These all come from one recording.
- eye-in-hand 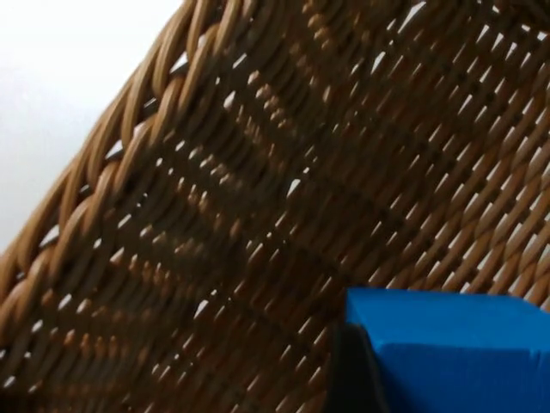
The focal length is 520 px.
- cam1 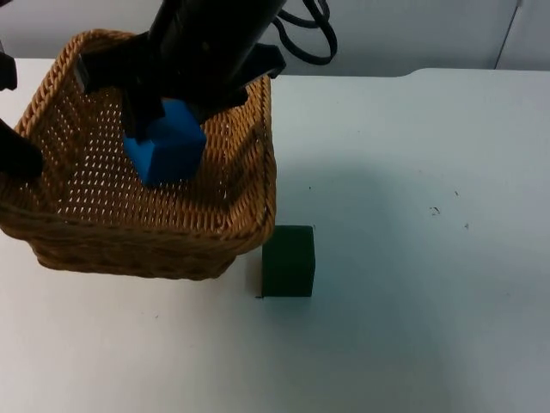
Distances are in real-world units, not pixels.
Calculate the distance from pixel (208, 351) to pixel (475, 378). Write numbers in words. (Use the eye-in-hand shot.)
Ten centimetres.
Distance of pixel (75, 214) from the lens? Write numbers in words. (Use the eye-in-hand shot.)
Twelve centimetres.
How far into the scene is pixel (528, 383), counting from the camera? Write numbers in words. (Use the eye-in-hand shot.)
Eleven centimetres.
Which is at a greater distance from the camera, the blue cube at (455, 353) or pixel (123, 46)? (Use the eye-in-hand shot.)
Pixel (123, 46).
